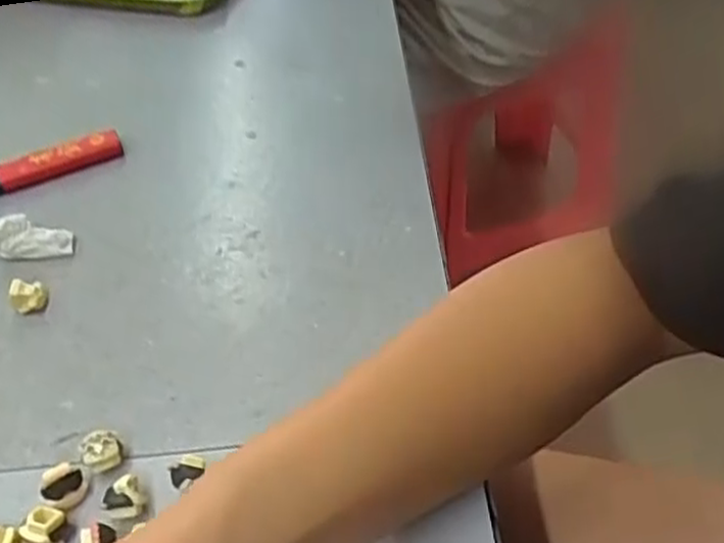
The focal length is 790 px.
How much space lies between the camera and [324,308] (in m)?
0.36

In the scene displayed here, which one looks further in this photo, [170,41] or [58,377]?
[170,41]

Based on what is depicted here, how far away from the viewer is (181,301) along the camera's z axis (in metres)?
0.38

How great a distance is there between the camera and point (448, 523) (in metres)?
0.29

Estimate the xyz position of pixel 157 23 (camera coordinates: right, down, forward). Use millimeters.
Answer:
(-139, -168, 537)

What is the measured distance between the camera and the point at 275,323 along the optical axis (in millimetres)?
365

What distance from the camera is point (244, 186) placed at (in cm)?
42.7

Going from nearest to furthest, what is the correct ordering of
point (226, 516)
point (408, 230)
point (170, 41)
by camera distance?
point (226, 516)
point (408, 230)
point (170, 41)

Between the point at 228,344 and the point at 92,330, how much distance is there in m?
0.07

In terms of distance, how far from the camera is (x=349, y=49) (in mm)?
543

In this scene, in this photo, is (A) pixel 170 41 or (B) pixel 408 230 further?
(A) pixel 170 41

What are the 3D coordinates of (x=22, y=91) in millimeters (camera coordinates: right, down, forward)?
(-222, -118, 519)

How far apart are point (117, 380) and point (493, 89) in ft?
2.24

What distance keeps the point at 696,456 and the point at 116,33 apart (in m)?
0.46

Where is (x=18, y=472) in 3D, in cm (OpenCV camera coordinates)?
(-14.0, 8.2, 32.3)

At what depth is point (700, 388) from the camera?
0.40 metres

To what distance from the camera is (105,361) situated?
1.178ft

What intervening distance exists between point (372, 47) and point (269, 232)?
184 millimetres

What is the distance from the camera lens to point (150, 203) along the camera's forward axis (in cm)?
41.7

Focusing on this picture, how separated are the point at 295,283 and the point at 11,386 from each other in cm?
13.4

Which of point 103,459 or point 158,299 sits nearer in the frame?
point 103,459

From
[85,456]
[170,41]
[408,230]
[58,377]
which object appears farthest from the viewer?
[170,41]

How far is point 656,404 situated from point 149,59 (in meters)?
0.39
